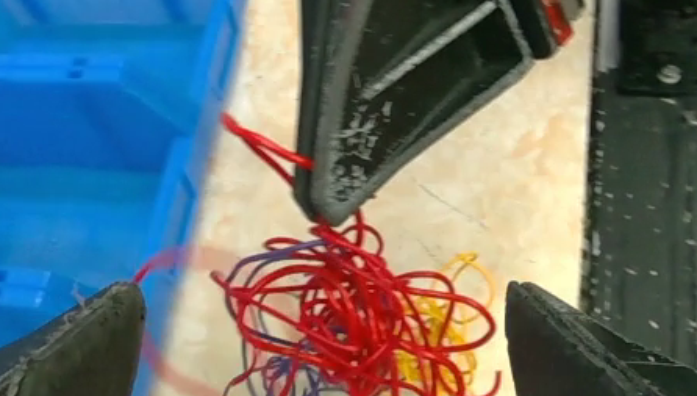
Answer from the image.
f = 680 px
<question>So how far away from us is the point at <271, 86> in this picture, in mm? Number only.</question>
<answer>552</answer>
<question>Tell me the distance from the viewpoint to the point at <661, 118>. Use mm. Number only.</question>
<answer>493</answer>
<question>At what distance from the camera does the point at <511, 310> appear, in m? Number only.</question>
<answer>0.145</answer>
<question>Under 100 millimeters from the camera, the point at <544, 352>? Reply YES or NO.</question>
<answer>NO</answer>
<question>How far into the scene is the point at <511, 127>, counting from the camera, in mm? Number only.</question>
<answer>508</answer>
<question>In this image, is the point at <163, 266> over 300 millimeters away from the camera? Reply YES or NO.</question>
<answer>YES</answer>
